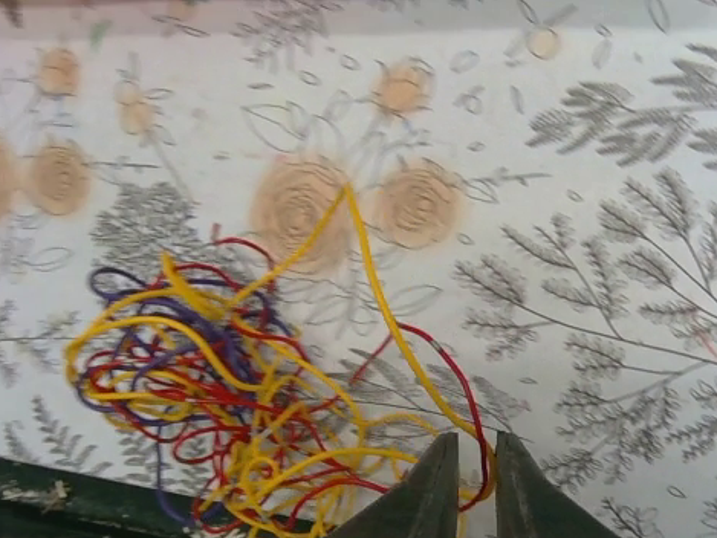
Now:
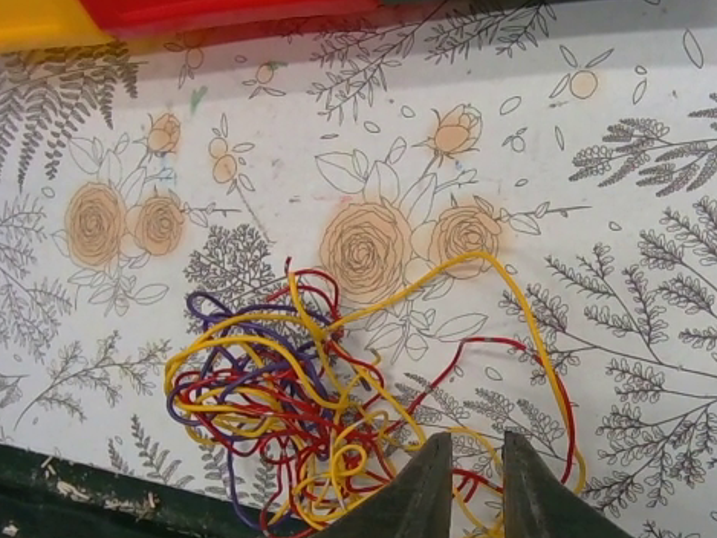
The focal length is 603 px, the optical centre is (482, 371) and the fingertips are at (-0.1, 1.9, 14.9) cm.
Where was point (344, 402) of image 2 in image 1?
[275, 384]
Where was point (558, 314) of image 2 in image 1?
[516, 287]
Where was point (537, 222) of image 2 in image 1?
[493, 189]
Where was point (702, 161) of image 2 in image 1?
[665, 131]
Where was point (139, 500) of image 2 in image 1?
[46, 489]
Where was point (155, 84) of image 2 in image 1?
[44, 13]
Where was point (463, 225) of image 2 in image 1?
[414, 191]
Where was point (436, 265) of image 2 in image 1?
[384, 233]
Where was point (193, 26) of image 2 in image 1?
out of view
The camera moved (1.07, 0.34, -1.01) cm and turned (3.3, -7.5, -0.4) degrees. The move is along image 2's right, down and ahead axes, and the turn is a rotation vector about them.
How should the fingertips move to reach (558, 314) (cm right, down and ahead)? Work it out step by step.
Match in image 1: (516, 287)
Lens distortion: small
Without the rotation = (516, 287) rotated by (-3.3, 7.5, 0.4) degrees = (596, 322)
Disparity in x = 596 - 558 = 38 px
Pixels from centre = 596 - 482 = 114 px
Depth = (focal length × move right - pixels from centre × move ahead) / disparity = (603 × 1.07 - 114 × (-1.01)) / 38 = (645.21 - (-115.14)) / 38 = 760.35 / 38 = 20.0 cm
Right of the camera = (x - centre x) × depth / focal length = (558 - 482) × 20.0 / 603 = 2.5 cm
Down from the camera = (y - centre y) × depth / focal length = (314 - 371) × 20.0 / 603 = -1.9 cm
Offset = (right, down, depth) - fingertips = (2.5, -1.9, 20.0) - (-0.1, 1.9, 14.9) = (2.6, -3.8, 5.1) cm
Between the fingers? no
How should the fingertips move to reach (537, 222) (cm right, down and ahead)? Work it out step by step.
Match in image 1: (493, 189)
Lens distortion: small
Without the rotation = (493, 189) rotated by (-3.3, 7.5, 0.4) degrees = (573, 225)
Disparity in x = 573 - 537 = 36 px
Pixels from centre = 573 - 482 = 91 px
Depth = (focal length × move right - pixels from centre × move ahead) / disparity = (603 × 1.07 - 91 × (-1.01)) / 36 = (645.21 - (-91.91)) / 36 = 737.12 / 36 = 20.5 cm
Right of the camera = (x - centre x) × depth / focal length = (537 - 482) × 20.5 / 603 = 1.9 cm
Down from the camera = (y - centre y) × depth / focal length = (222 - 371) × 20.5 / 603 = -5.1 cm
Offset = (right, down, depth) - fingertips = (1.9, -5.1, 20.5) - (-0.1, 1.9, 14.9) = (2.0, -7.0, 5.6) cm
Between the fingers? no
